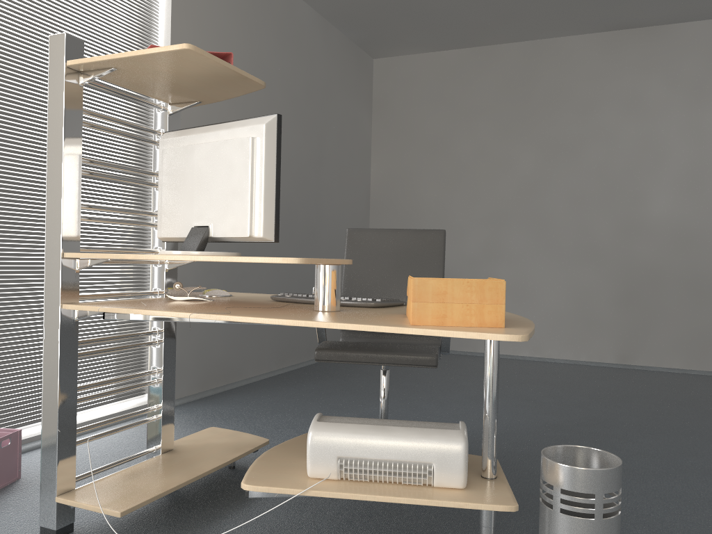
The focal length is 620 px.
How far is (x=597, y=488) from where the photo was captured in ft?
5.17

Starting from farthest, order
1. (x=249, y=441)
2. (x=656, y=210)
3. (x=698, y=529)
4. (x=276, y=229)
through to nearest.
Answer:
1. (x=656, y=210)
2. (x=249, y=441)
3. (x=698, y=529)
4. (x=276, y=229)

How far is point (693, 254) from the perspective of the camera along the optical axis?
524cm

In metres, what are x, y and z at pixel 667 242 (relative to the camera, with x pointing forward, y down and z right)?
(5.32, -0.21, 2.69)

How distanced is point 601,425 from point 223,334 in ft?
7.86

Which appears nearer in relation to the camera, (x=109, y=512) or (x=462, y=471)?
(x=462, y=471)

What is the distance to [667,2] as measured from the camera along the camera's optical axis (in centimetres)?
488

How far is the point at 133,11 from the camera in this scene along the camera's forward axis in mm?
3397

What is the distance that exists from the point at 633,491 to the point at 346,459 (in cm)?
140

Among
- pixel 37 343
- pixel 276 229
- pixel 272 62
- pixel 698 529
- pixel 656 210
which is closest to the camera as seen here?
pixel 276 229

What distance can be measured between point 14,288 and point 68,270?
1.07m

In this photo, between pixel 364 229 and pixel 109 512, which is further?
pixel 364 229

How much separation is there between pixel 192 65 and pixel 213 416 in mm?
2170

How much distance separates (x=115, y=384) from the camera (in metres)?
3.35

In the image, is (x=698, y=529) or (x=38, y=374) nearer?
(x=698, y=529)

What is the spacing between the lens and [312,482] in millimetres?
1676

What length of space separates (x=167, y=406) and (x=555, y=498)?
1447mm

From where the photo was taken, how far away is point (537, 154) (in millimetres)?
5749

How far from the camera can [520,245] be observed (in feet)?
19.1

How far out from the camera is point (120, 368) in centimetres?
338

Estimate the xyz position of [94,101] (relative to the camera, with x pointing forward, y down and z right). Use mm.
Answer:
(3164, -847, -1340)

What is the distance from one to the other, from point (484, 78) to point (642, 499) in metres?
4.50

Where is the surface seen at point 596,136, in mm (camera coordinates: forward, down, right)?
(5544, -1172, 2166)
